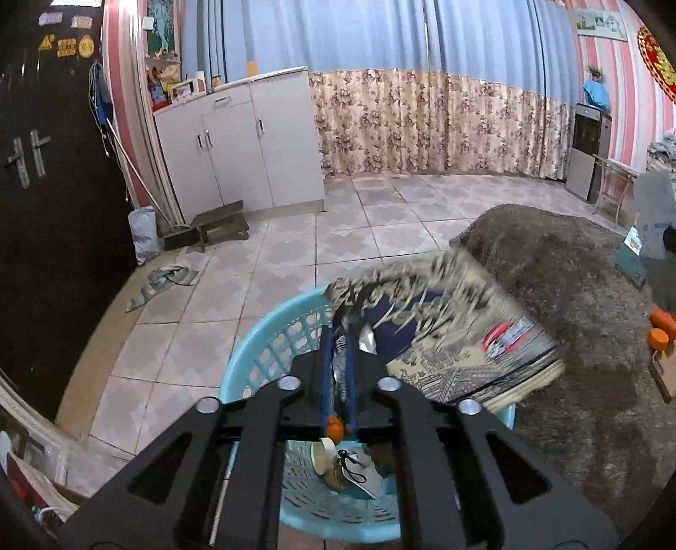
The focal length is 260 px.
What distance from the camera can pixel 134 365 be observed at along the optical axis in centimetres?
78.0

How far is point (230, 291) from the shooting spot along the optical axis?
1107 millimetres

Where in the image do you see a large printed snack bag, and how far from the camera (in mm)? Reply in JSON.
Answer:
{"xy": [444, 330], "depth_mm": 115}

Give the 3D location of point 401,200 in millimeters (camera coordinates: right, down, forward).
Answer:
(432, -471, 1707)

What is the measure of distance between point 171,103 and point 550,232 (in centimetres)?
184.9

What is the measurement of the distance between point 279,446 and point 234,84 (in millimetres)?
1611

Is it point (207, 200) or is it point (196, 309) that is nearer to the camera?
point (196, 309)

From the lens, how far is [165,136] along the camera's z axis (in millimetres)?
1212

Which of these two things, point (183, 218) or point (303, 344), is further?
point (183, 218)

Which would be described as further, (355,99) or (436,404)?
(355,99)

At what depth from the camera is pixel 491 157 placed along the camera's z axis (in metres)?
2.04

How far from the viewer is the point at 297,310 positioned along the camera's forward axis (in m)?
0.27

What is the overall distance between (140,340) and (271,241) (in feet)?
2.85

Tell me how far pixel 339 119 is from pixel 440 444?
7.164 feet

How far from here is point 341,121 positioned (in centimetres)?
185.8

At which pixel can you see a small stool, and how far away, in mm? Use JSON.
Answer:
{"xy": [220, 222], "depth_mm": 1449}

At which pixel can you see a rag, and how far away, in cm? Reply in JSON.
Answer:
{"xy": [165, 279], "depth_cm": 120.4}

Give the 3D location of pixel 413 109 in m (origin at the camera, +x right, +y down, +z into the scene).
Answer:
(0.624, -1.314, 1.789)

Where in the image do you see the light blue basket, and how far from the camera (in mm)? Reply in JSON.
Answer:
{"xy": [271, 351], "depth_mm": 258}

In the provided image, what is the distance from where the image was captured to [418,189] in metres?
1.87

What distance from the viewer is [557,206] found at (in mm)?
1581
